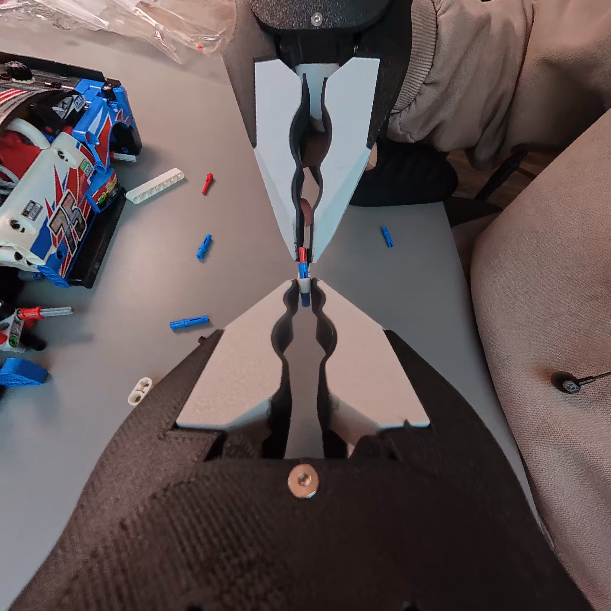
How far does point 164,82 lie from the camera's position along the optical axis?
1.051 feet

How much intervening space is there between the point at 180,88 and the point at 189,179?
0.17 meters

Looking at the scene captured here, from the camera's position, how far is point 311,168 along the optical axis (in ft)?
0.94

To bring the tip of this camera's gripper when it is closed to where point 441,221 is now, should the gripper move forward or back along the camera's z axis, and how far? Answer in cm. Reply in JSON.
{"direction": "forward", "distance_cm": 13.7}

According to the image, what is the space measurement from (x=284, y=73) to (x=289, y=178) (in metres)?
0.05

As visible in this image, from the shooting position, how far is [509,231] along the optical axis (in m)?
0.22

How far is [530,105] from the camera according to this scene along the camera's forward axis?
23.6 cm

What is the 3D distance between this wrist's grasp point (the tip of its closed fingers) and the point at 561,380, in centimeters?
17.2

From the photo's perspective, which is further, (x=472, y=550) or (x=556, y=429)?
(x=556, y=429)

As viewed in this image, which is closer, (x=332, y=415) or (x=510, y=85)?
(x=332, y=415)

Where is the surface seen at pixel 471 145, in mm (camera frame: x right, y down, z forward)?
(182, -175, 280)

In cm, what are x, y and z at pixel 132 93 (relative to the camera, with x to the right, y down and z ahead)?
(-20.0, -24.5, 29.6)

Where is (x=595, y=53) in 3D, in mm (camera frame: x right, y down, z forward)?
(219, -191, 194)

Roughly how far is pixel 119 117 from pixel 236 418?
0.27 meters

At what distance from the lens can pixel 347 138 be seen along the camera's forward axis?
130mm

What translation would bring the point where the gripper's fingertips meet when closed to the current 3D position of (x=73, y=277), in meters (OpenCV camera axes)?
(-0.154, -0.004, 0.017)

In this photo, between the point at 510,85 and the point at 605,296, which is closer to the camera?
the point at 605,296

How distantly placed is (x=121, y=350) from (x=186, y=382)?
0.12 metres

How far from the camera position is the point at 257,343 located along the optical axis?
89 millimetres

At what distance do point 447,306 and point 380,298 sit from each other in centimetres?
6.4

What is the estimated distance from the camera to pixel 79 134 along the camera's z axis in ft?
0.59

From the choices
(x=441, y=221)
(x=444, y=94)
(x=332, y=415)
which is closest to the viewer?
(x=332, y=415)

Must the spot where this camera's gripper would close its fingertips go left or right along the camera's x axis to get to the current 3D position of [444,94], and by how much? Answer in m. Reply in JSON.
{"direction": "right", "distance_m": 0.121}

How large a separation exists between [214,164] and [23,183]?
0.503 ft

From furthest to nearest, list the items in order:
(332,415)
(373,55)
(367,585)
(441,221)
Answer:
(441,221)
(373,55)
(332,415)
(367,585)

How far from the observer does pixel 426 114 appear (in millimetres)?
234

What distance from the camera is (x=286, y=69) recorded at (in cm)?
13.0
